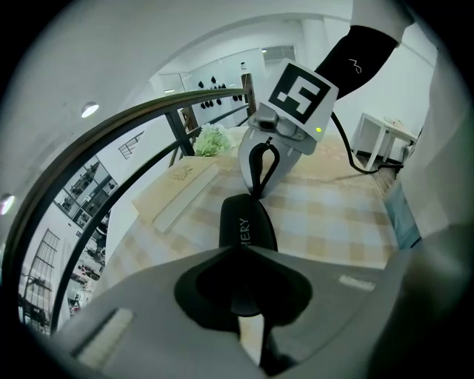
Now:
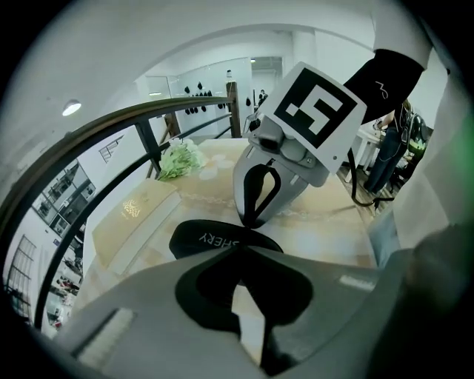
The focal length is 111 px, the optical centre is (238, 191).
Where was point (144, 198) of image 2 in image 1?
[188, 168]
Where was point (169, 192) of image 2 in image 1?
[210, 162]
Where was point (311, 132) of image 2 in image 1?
moved
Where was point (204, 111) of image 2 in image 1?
[220, 104]
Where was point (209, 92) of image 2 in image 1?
[223, 85]
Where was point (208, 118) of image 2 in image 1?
[224, 110]
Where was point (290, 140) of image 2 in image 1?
moved
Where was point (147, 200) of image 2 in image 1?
[190, 169]
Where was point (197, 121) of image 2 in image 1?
[213, 115]
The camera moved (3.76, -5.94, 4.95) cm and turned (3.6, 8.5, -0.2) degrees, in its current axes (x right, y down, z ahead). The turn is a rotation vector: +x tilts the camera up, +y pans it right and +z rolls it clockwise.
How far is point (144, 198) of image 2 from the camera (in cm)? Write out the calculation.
Same point in image 1: (188, 168)
Lens distortion: too large to triangulate
Depth ≈ 20.6 cm
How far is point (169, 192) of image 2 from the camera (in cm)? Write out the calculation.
Same point in image 1: (210, 162)
Lens distortion: too large to triangulate
Depth ≈ 21.7 cm
